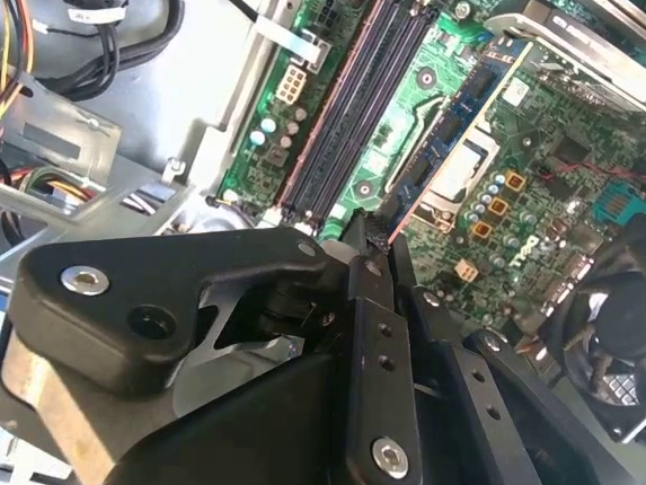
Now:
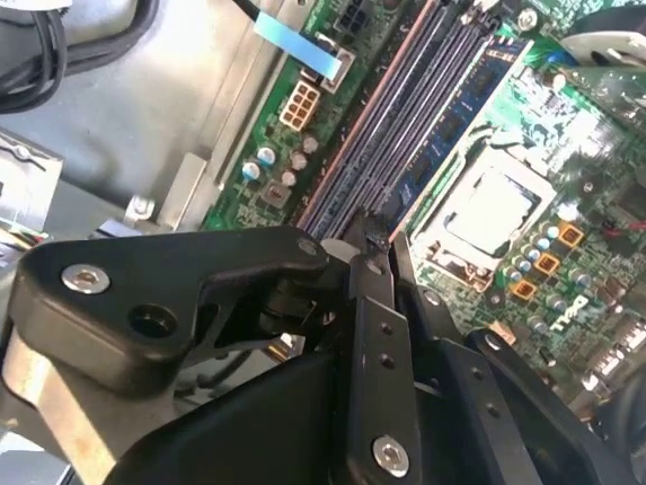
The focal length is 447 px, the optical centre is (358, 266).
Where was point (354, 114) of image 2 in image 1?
[333, 90]
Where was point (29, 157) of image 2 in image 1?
[99, 127]
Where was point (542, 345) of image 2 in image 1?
[504, 280]
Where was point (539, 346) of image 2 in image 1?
[502, 282]
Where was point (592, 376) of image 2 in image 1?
[550, 306]
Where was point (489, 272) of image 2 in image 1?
[452, 215]
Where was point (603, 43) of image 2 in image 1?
[505, 23]
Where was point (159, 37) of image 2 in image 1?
[185, 39]
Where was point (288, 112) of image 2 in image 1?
[283, 90]
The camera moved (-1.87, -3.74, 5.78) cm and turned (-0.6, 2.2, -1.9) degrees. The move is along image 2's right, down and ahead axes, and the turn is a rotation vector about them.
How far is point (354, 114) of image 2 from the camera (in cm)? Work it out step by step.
In image 1: (333, 90)
Lens distortion: small
With the camera's turn undone = (333, 90) rotated by (0.6, -2.2, 1.9) degrees = (322, 83)
Disparity in x = 322 - 354 = -32 px
Pixels from centre = 322 - 358 = -36 px
Depth = (focal length * move right - pixels from centre * move ahead) / disparity = (447 * (-1.87) - (-36) * 5.78) / (-32) = (-835.89 - (-208.08)) / (-32) = -627.81 / (-32) = 19.6 cm
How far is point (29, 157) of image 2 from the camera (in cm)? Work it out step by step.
In image 1: (99, 127)
Lens distortion: small
With the camera's turn undone = (99, 127) rotated by (0.6, -2.2, 1.9) degrees = (80, 109)
Disparity in x = 80 - 29 = 51 px
Pixels from centre = 80 - 358 = -278 px
Depth = (focal length * move right - pixels from centre * move ahead) / disparity = (447 * (-1.87) - (-278) * 5.78) / 51 = (-835.89 - (-1606.84)) / 51 = 770.95 / 51 = 15.1 cm
